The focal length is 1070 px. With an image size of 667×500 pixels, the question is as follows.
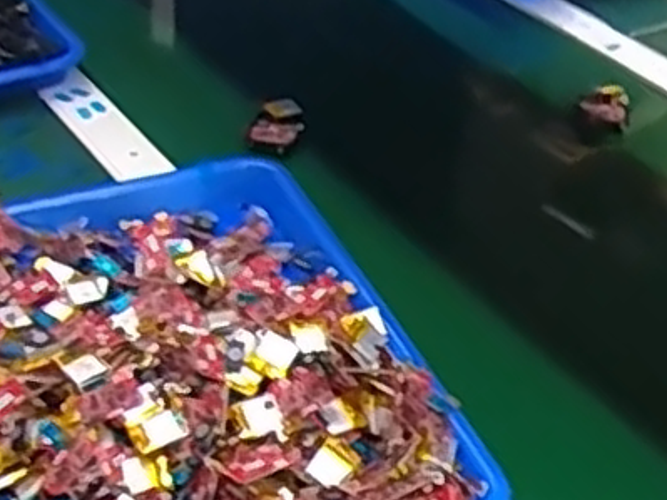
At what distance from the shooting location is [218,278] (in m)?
0.625

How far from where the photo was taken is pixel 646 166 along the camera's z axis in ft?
4.321

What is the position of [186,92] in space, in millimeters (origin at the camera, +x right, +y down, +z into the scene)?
(-191, -203, 1435)

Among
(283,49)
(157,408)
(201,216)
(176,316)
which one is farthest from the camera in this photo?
(283,49)

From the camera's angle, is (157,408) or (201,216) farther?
(201,216)

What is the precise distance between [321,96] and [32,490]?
1.051 m

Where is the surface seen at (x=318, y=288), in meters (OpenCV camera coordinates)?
(-0.008, 0.022, 0.590)

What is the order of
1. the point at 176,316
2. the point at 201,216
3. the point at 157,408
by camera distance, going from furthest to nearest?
the point at 201,216, the point at 176,316, the point at 157,408

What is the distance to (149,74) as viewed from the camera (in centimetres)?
139.5

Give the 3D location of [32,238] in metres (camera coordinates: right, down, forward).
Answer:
(-0.176, -0.006, 0.639)

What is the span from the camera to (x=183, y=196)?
683mm

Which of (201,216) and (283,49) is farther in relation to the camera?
(283,49)

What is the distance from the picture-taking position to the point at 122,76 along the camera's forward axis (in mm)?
1358

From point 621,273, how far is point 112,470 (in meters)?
0.983

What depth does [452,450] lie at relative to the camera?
1.648ft

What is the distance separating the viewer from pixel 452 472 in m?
0.497

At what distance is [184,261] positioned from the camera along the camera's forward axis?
624 mm

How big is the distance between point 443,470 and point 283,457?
0.250ft

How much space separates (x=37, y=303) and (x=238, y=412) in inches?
6.47

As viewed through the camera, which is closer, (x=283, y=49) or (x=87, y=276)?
(x=87, y=276)

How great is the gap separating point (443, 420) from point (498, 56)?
0.655 meters

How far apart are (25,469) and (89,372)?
0.055 m

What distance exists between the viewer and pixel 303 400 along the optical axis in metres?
0.495
